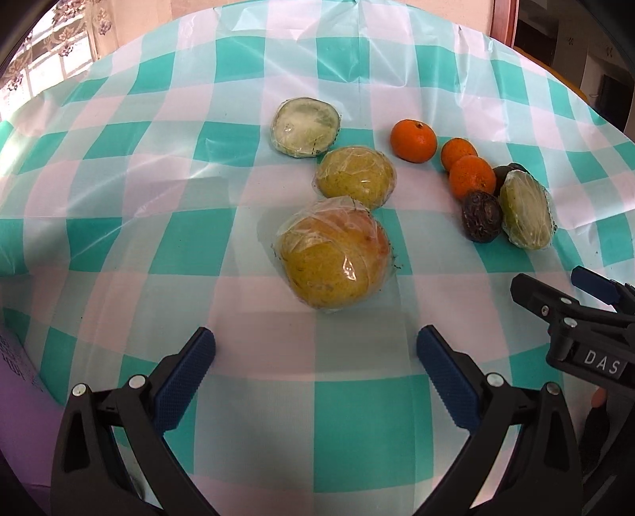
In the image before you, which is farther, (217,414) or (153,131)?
(153,131)

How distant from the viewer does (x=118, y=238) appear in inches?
6.21

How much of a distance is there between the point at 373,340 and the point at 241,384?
69mm

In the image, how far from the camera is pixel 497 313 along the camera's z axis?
120mm

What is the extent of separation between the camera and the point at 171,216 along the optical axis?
0.553ft

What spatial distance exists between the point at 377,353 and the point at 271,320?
57mm

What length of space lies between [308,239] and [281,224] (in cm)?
5.1

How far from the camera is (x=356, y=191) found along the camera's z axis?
0.521 ft

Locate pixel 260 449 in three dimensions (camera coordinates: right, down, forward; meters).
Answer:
(-0.026, 0.086, 0.085)

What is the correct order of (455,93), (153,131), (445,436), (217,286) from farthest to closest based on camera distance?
(455,93)
(153,131)
(217,286)
(445,436)

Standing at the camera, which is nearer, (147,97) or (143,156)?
(143,156)

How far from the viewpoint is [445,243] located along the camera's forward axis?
0.151m

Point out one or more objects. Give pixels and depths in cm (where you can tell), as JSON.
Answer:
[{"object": "plastic-wrapped yellow-red fruit", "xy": [333, 258], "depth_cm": 11.1}, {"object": "purple sheet", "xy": [20, 417]}, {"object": "dark wrinkled fruit", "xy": [481, 216], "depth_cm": 13.9}, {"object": "teal-and-white checked tablecloth", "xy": [357, 417], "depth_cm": 9.4}, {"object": "wrapped green fruit", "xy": [526, 214]}, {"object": "wrapped yellow fruit", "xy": [357, 177], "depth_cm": 15.7}]

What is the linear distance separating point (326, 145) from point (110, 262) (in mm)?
206

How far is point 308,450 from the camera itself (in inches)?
3.37

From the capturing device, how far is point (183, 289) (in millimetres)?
133

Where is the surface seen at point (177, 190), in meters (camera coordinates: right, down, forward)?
(-0.119, -0.060, 0.179)

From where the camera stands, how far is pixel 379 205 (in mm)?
168
